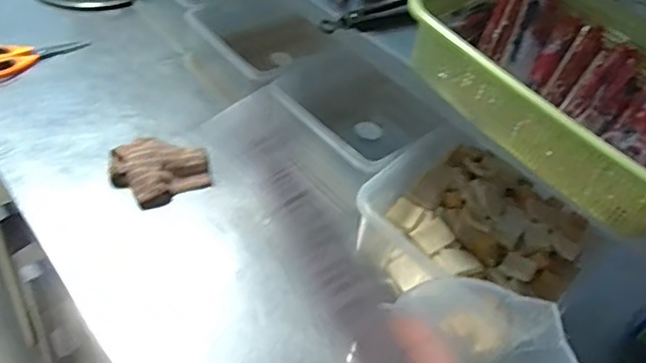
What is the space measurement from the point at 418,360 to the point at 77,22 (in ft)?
3.454

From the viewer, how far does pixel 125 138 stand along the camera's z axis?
34.99 inches

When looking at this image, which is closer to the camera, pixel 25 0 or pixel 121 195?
pixel 121 195

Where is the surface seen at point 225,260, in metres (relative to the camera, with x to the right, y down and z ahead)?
(-0.139, 0.110, 0.786)

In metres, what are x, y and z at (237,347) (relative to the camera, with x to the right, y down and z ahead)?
(-0.110, 0.206, 0.707)

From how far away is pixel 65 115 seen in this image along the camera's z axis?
897 millimetres

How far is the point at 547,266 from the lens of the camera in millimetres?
829

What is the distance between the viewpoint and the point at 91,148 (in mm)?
862

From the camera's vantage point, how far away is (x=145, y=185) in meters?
0.812

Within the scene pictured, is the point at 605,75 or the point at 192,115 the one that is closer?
the point at 605,75

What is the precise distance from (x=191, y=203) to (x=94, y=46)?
1.501ft

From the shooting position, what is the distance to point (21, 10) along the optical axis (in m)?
1.074

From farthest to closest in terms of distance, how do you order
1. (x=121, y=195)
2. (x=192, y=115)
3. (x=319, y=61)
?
1. (x=319, y=61)
2. (x=192, y=115)
3. (x=121, y=195)

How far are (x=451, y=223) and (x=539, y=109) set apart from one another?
24.4 cm

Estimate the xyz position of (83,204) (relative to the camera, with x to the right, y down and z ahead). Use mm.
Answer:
(-355, 34, 792)

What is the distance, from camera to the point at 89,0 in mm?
1147

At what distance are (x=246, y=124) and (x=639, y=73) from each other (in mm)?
541

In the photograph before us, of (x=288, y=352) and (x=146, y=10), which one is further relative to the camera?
(x=146, y=10)

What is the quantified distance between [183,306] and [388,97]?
23.12 inches

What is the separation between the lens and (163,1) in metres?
1.145

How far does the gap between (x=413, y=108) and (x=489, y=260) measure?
1.305 feet

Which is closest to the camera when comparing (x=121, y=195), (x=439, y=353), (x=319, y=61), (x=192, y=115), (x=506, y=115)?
(x=439, y=353)

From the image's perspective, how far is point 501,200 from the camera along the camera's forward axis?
86.2 cm
